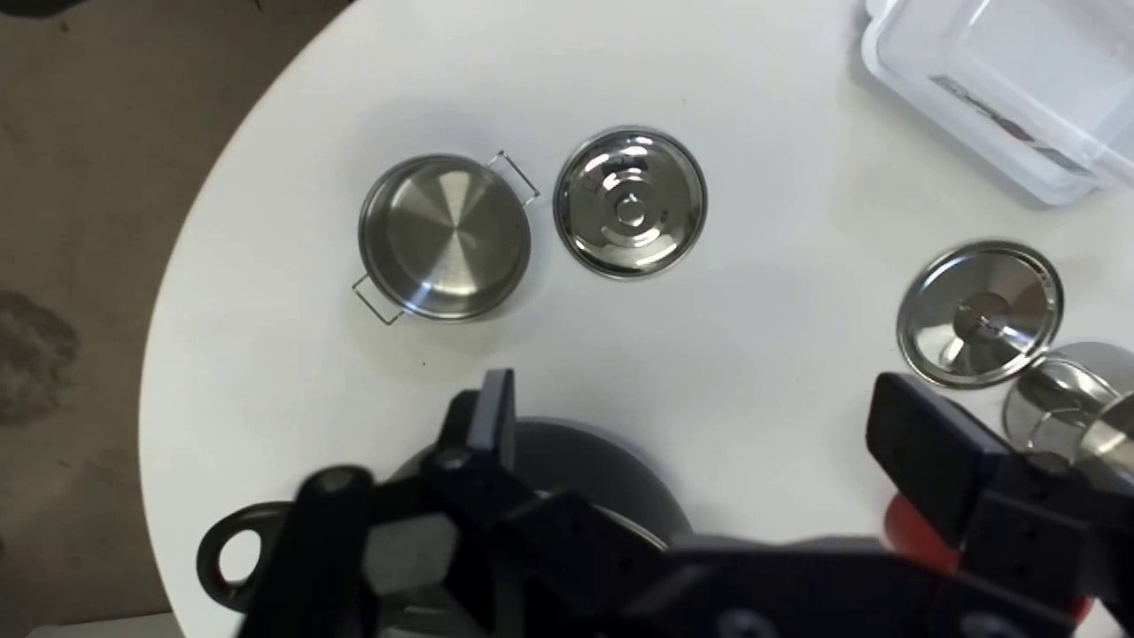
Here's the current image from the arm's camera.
Test: the pot width greater than 10 inches? True or false?
false
Please tell me the depth of the pot as seen from the camera.
16.1 inches
